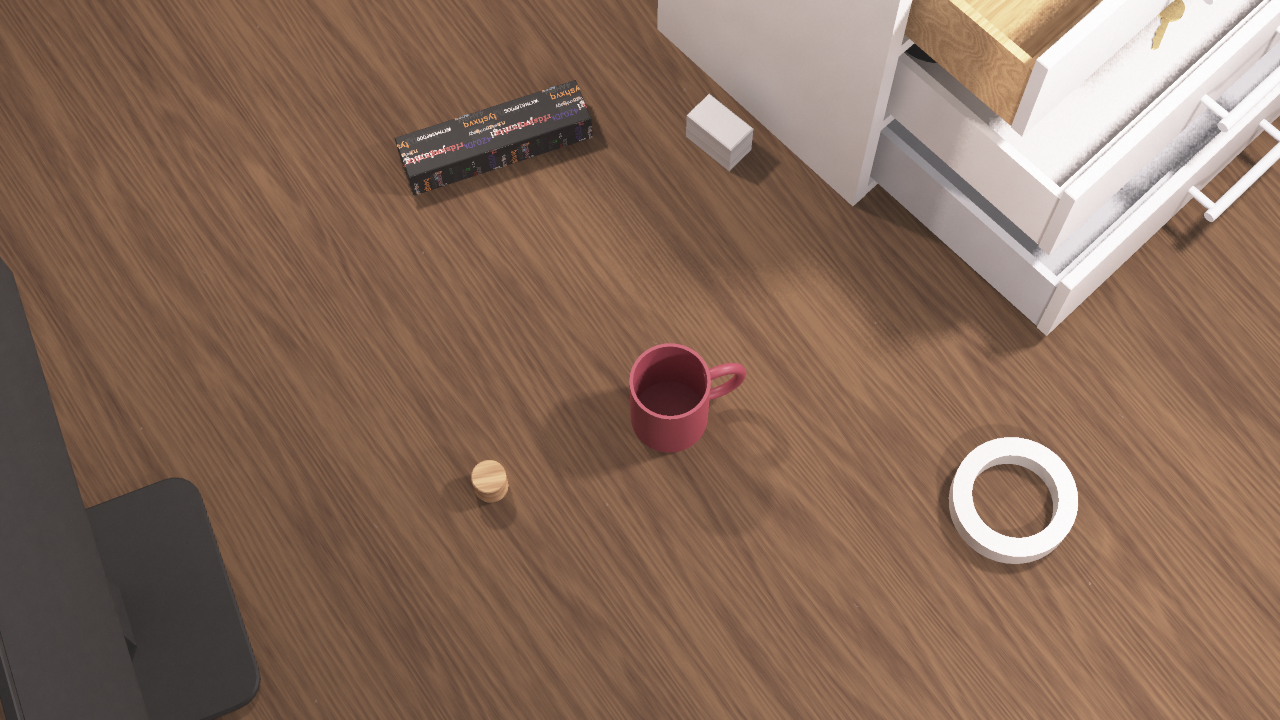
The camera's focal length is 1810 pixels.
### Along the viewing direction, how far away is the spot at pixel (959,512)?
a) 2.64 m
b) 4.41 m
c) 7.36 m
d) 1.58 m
d) 1.58 m

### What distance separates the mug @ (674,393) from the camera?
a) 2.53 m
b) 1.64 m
b) 1.64 m

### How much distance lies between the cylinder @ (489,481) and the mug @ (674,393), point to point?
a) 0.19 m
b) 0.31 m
a) 0.19 m

